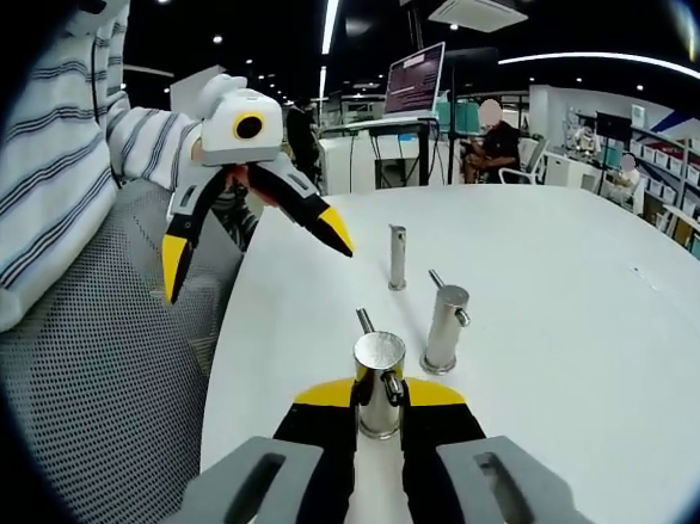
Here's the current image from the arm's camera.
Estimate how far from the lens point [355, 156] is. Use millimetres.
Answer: 1889 millimetres from the camera.
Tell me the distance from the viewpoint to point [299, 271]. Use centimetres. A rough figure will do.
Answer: Approximately 29 centimetres.
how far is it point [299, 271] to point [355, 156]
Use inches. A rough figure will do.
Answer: Around 71 inches.
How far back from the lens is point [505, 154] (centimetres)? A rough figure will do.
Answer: The depth is 173 centimetres.
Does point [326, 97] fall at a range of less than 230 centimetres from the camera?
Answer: No.
